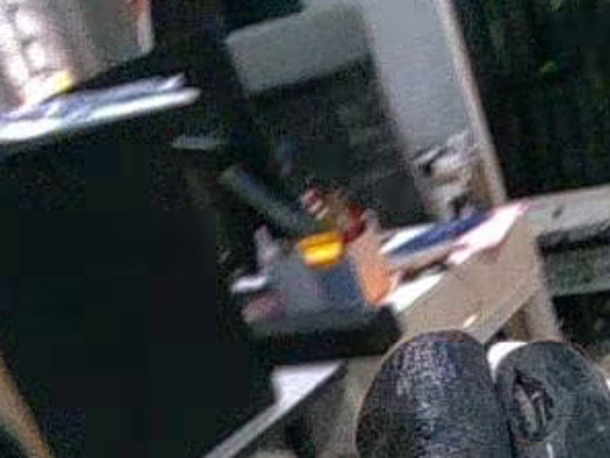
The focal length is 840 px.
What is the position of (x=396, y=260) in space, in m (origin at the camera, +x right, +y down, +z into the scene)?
(0.143, 0.051, 1.300)

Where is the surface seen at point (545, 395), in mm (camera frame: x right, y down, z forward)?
(22, 15, 75)

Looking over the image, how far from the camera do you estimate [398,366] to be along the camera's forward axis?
0.277 feet

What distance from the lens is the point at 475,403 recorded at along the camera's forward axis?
74mm

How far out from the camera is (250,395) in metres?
0.937

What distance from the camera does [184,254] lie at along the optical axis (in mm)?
909

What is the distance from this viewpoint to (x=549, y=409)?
0.072 m

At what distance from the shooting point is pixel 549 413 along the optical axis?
0.072 meters

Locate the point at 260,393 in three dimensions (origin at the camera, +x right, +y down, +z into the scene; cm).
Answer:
(-5.0, 18.6, 94.6)

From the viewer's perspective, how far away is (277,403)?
37.68 inches

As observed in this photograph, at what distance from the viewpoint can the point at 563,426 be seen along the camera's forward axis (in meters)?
0.069

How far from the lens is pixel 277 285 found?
3.706 ft
